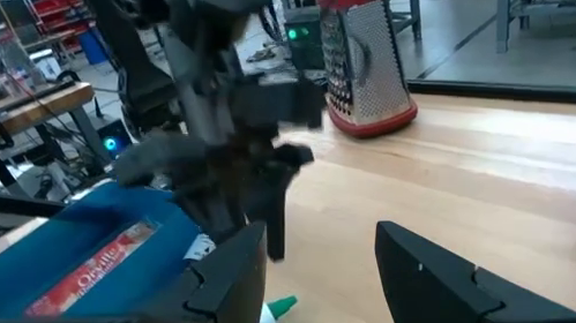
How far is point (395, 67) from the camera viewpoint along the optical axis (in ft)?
1.743

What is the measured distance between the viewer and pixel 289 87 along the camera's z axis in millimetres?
264

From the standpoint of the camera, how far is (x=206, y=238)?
0.400 metres

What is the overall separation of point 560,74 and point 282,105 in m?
2.798

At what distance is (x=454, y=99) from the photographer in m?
0.599

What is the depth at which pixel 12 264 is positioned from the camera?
1.407 feet

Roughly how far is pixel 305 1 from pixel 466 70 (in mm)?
1874

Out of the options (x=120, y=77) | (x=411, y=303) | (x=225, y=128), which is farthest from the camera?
(x=120, y=77)

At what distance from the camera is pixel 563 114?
0.485 m

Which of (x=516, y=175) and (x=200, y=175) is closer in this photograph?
(x=200, y=175)

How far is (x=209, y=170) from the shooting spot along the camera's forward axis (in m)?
0.248

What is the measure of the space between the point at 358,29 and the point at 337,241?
11.10 inches

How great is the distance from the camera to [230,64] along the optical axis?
0.293 metres

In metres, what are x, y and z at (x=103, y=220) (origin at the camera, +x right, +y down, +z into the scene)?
(-0.248, 0.080, 0.501)

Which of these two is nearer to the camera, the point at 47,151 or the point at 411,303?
the point at 411,303

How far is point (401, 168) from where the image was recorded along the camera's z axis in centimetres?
47.6

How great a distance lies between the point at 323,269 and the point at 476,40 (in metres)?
3.547

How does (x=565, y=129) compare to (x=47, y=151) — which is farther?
(x=47, y=151)

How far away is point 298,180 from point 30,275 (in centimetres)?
34.7

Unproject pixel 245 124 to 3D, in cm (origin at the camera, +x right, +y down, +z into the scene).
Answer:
(-3.2, -2.8, 28.1)

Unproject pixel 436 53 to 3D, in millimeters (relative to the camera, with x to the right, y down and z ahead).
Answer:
(1296, -938, 3279)

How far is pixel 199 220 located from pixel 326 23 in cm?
37.4

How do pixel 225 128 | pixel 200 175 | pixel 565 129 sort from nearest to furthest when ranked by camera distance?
pixel 200 175
pixel 225 128
pixel 565 129
